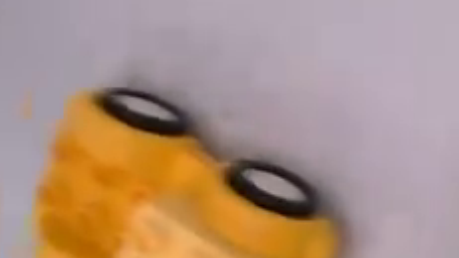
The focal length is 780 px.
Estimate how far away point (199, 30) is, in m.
0.24
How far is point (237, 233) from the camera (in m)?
0.20
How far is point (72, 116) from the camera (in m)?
0.23
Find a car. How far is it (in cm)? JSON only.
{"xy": [213, 249], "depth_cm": 19.7}
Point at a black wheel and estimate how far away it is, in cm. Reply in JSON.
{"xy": [271, 187], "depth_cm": 21.3}
